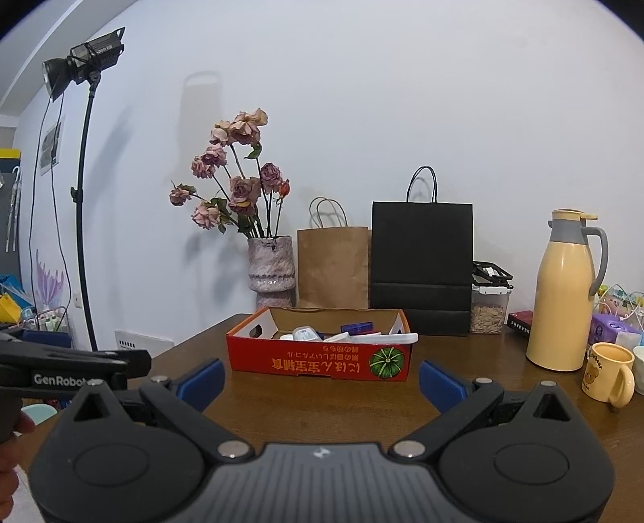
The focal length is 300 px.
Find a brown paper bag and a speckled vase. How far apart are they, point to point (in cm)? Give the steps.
Brown paper bag: pixel (332, 255), depth ≈ 79.9 cm
Speckled vase: pixel (271, 266), depth ≈ 78.6 cm
Difference in the image plane ≈ 16.3 cm
Depth difference = 79.9 - 78.6 = 1.3 cm
Straight-line distance = sqrt(difference in the image plane^2 + depth difference^2) = sqrt(16.3^2 + 1.3^2) = 16.4 cm
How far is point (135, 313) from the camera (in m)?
1.138
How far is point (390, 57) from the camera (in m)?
0.696
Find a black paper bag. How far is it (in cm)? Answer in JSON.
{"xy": [421, 244], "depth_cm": 69.0}
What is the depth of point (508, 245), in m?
0.726
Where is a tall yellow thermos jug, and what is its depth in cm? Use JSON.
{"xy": [568, 284], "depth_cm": 41.5}
